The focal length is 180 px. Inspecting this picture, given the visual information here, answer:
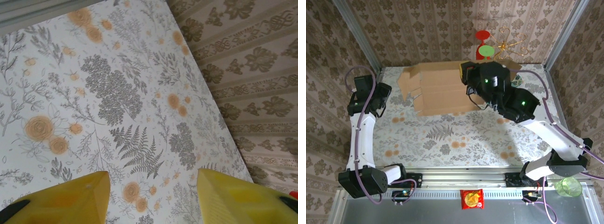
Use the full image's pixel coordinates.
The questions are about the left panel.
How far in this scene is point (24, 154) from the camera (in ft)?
0.90

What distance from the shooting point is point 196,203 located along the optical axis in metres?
0.49

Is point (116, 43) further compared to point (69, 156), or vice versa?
point (116, 43)

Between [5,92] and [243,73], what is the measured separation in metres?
0.53

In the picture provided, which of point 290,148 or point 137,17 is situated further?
point 290,148

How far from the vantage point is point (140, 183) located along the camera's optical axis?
393mm

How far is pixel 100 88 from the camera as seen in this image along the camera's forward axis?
14.02 inches

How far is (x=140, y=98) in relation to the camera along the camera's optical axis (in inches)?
16.23

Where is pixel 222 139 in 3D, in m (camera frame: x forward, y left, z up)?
(0.591, -0.233, -0.088)

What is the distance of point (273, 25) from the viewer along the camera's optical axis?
1.272 feet

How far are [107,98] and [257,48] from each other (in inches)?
14.78

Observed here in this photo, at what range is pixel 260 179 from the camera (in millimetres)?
690

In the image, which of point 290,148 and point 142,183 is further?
point 290,148

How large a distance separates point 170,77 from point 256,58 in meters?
0.22

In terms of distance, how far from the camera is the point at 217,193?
0.214 ft

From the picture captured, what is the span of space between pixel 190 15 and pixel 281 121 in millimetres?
389

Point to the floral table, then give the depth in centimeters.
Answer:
(111, 93), 37.0 centimeters

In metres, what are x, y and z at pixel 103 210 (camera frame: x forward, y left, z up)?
(0.083, 0.022, -0.045)
